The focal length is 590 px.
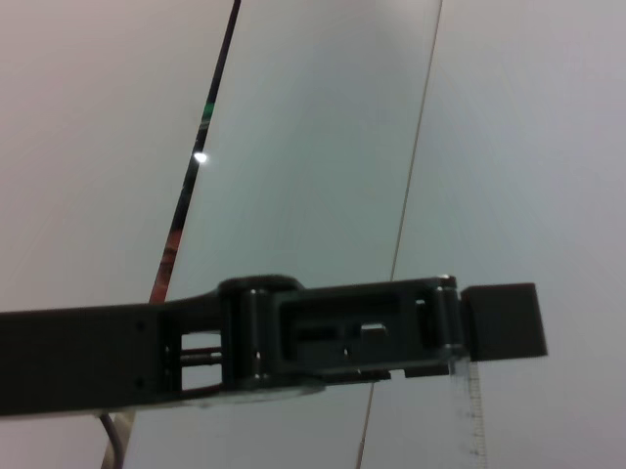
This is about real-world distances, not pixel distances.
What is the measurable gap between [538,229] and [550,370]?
0.111 meters

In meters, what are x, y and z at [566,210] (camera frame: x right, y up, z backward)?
(0.191, 0.020, -0.461)

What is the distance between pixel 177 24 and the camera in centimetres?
85.4

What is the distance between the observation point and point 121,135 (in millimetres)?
798

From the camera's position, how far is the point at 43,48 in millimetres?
728

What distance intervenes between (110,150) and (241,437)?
409 millimetres

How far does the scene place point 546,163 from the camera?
19.05 inches

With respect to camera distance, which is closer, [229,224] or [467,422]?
[467,422]

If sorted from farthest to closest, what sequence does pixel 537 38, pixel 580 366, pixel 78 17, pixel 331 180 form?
pixel 78 17 → pixel 331 180 → pixel 537 38 → pixel 580 366

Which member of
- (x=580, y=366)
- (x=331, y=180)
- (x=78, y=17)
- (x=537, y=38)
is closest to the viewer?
(x=580, y=366)

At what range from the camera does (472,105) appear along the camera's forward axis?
55.0 centimetres

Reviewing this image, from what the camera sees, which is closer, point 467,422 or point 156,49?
point 467,422

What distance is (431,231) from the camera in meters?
0.543

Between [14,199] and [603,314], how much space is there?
0.637m

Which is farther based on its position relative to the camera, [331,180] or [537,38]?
[331,180]

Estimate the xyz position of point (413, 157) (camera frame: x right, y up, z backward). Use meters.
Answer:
(0.092, 0.077, -0.582)

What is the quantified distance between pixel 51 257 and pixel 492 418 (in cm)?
55.6

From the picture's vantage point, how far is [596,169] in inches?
17.90

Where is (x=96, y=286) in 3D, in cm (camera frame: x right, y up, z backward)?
(-29.3, -6.7, -78.1)

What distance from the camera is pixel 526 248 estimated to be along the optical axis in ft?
1.557

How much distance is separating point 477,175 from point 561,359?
175 mm

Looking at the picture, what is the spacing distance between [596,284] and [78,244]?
0.607m

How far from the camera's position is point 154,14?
0.828 m
